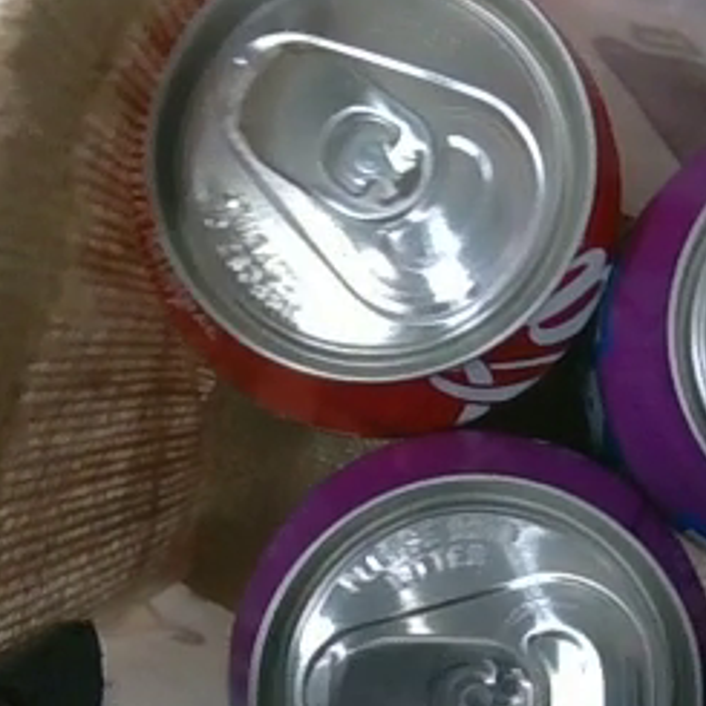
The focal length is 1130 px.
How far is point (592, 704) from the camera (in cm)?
13.4
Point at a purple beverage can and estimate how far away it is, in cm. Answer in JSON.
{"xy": [476, 641], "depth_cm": 13.4}
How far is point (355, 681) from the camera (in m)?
0.13
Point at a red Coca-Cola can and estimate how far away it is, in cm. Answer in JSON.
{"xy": [384, 165], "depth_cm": 13.5}
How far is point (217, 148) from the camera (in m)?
0.14
